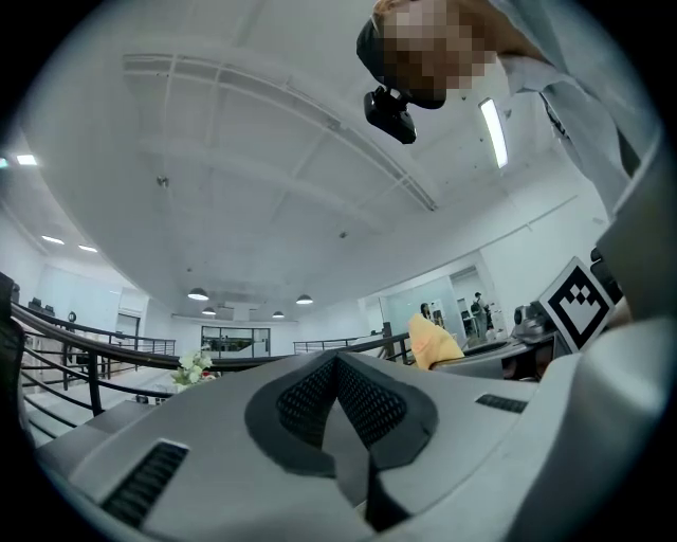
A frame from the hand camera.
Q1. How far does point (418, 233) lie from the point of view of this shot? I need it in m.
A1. Around 3.47 metres.

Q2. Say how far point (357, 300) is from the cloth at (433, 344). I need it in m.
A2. My estimate is 5.23 metres.

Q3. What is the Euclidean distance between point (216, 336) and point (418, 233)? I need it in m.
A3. 8.15 metres

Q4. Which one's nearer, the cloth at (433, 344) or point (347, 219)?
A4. Looks like the cloth at (433, 344).

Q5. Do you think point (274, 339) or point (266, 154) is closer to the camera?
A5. That would be point (266, 154).

